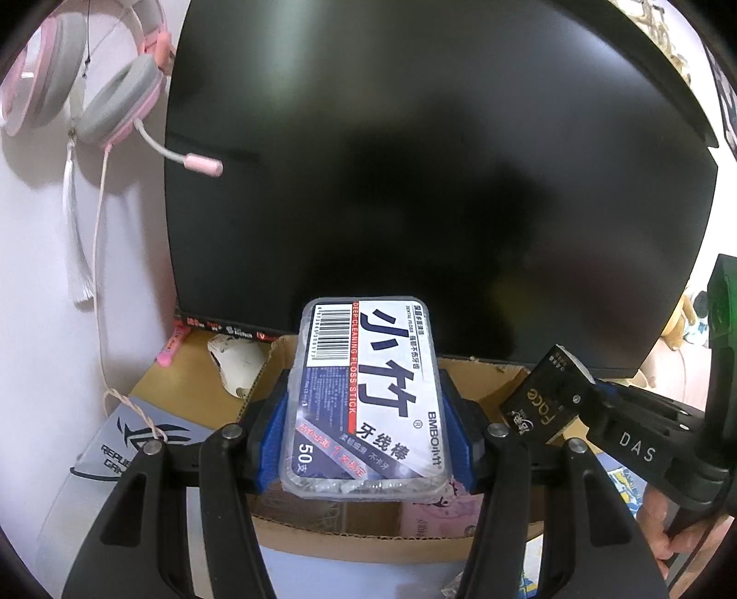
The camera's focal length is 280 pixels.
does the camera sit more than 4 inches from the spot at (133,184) yep
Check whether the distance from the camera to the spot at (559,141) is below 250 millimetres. yep
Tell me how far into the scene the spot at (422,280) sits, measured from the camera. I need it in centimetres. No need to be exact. about 21 centimetres
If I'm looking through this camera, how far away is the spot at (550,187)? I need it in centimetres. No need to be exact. about 17 centimetres
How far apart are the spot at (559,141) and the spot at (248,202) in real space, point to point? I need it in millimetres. about 235 millimetres
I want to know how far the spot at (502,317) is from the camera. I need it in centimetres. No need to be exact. about 23 centimetres
